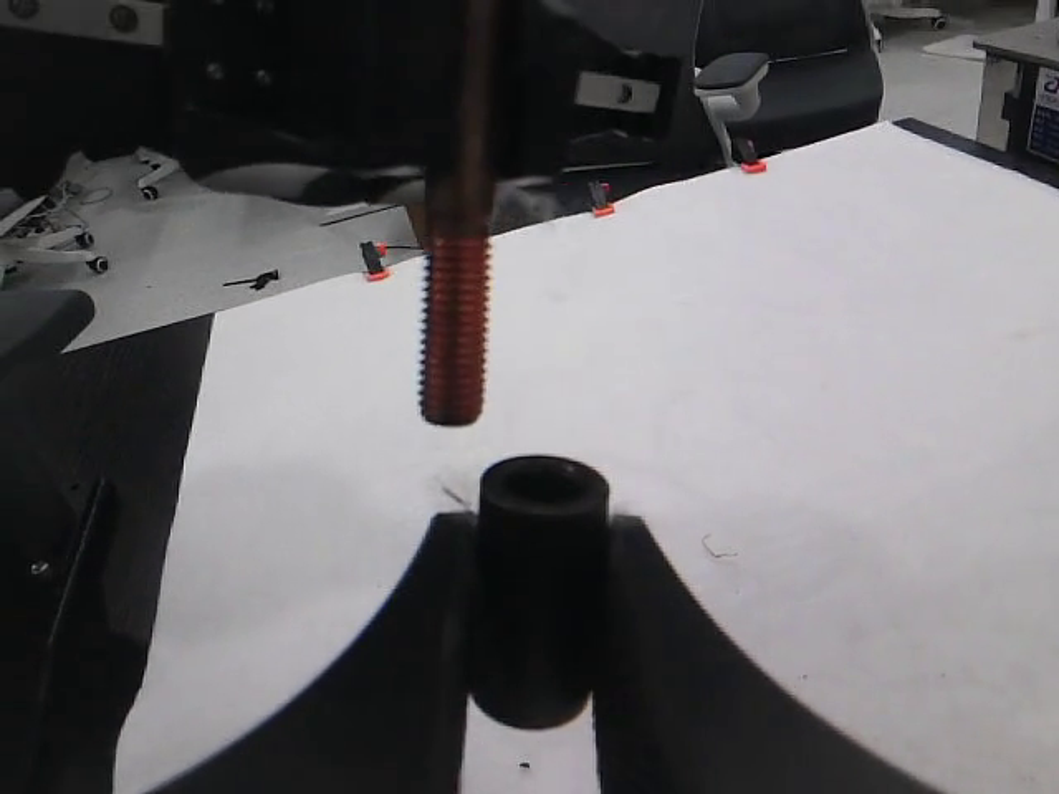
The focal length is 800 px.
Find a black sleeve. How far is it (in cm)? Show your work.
Pixel: (545, 586)
Edges: (531, 729), (549, 457)
Apparent size = sqrt((549 - 531)**2 + (729 - 457)**2) = 273 px
Real size ~ 3.4 cm
Distance = focal length * real size / apparent size = 800 * 3.4 / 273 = 10.0 cm
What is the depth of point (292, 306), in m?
0.638
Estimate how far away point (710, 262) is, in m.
0.566
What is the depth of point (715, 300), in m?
0.521
